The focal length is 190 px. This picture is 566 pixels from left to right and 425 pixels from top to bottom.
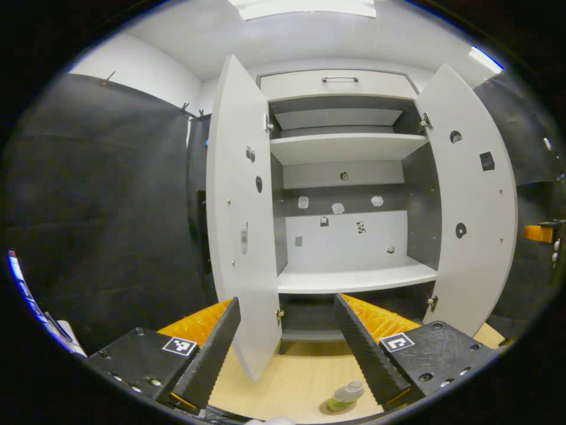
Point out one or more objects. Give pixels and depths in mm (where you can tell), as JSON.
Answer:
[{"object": "white cabinet", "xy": [344, 147], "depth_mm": 509}, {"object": "round brown coaster", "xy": [331, 408]}, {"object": "cabinet shelves", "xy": [356, 277], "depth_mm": 476}]

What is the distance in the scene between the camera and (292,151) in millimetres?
543

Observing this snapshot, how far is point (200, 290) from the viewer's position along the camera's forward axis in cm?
103.2

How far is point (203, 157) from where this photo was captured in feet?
3.37

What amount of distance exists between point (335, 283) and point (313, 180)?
40.6 cm

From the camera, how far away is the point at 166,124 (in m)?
0.80

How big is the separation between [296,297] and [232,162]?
0.66 metres

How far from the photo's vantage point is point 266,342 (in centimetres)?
32.8

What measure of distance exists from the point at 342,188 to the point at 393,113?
1.233ft

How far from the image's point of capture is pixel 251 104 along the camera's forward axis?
338 mm

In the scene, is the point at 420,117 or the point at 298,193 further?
the point at 298,193

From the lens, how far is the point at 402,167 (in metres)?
0.60

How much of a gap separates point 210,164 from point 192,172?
3.127 feet

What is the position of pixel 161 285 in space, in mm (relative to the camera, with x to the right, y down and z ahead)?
(-626, 423, 755)

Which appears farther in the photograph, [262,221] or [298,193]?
[298,193]

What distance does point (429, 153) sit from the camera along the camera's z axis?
39.1 centimetres

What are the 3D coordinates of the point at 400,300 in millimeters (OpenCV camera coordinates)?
(448, 378, 545)

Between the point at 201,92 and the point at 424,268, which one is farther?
the point at 201,92
